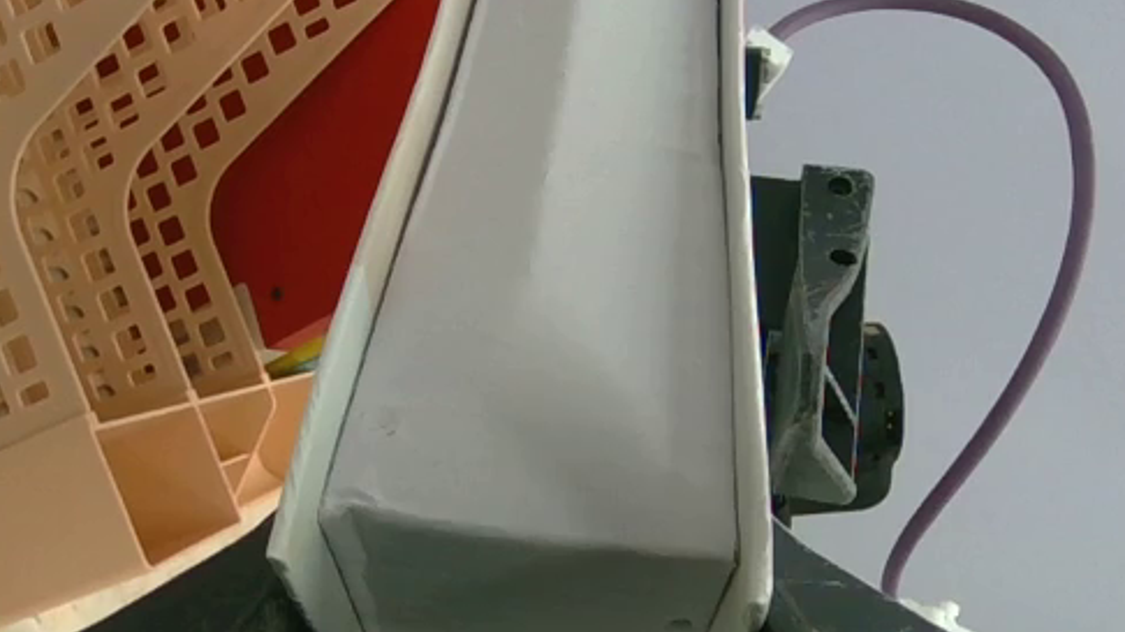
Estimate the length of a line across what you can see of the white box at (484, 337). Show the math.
True size: about 4.3 cm
Edges: (329, 337), (755, 337)
Apparent size = 755 - 329 = 426 px
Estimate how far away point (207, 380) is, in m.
0.565
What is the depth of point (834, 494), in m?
0.385
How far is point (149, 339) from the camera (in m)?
0.482
